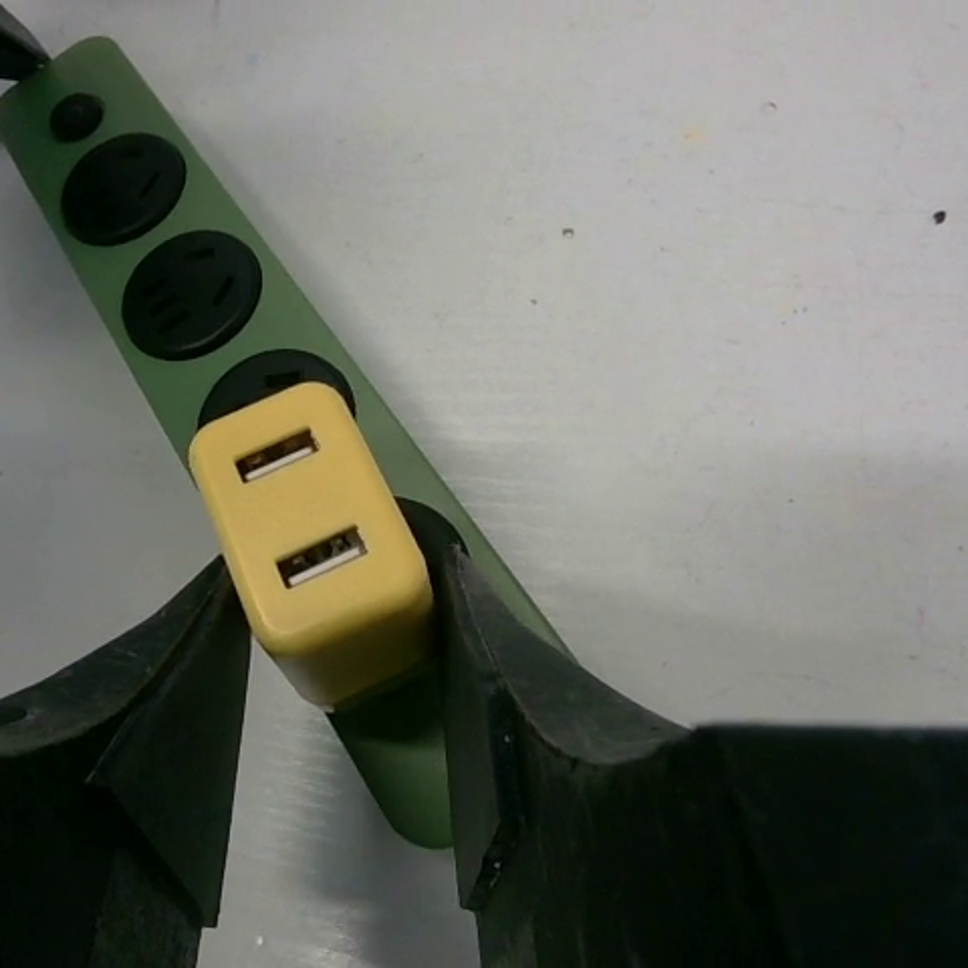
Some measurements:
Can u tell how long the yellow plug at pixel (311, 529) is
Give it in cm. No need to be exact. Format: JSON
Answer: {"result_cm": 5}
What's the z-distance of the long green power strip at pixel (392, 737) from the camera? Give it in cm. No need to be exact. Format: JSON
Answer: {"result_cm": 14}
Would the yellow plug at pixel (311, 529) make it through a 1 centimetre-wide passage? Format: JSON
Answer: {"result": false}
